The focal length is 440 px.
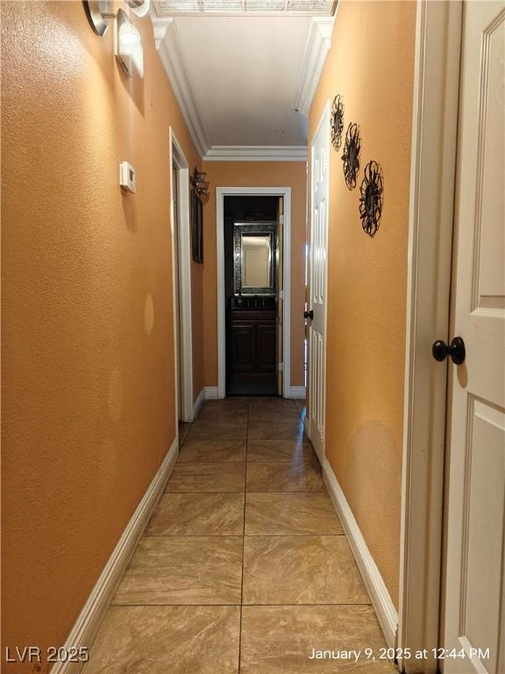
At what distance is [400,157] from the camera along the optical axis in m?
1.31

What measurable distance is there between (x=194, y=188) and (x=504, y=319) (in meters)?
3.49

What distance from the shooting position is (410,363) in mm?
1196

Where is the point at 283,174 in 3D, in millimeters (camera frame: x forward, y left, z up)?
(4520, -322, 1683)

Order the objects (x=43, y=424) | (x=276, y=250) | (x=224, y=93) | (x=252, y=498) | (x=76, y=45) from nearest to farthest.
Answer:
(x=43, y=424) → (x=76, y=45) → (x=252, y=498) → (x=224, y=93) → (x=276, y=250)

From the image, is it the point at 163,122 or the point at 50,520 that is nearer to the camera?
the point at 50,520

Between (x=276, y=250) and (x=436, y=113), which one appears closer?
(x=436, y=113)

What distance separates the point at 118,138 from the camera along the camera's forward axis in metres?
1.72

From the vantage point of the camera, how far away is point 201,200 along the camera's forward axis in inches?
173

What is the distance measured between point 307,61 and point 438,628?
9.85ft

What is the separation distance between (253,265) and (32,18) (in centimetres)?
491

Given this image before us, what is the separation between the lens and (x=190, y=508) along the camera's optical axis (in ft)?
7.48

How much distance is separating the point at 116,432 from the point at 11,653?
0.81m

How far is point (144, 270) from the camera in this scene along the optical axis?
2.13 metres

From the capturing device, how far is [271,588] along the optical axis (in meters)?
1.65

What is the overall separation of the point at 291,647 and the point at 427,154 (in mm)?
1497

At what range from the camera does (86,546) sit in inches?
53.8

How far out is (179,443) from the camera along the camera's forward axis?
10.5ft

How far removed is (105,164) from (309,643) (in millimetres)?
1743

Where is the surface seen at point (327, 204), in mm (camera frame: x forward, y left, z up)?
(2527, -434, 763)

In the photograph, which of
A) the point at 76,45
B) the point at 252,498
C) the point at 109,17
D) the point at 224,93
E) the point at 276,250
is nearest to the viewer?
the point at 76,45

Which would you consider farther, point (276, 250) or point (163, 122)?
point (276, 250)

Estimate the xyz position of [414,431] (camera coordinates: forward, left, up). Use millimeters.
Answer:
(1195, -443, -258)
